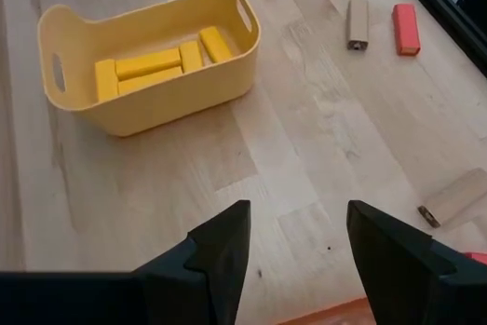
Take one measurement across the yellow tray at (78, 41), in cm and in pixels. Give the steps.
True span: about 19.4 cm
Edge pixels: (43, 76), (256, 52)
Span in pixels = sqrt((256 - 43)^2 + (76 - 52)^2) = 214 px
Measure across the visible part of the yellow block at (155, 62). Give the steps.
True span: about 7.3 cm
Edge pixels: (117, 71), (179, 57)
Span in pixels = sqrt((179 - 117)^2 + (71 - 57)^2) = 64 px
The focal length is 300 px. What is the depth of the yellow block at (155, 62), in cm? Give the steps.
Distance from the camera = focal length * true span / span in pixels = 300 * 7.3 / 64 = 34.2 cm
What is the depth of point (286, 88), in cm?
35.2
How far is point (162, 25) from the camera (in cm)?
35.8
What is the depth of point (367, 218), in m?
0.088
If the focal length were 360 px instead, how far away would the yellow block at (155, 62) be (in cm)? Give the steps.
Distance from the camera = focal length * true span / span in pixels = 360 * 7.3 / 64 = 41.1 cm
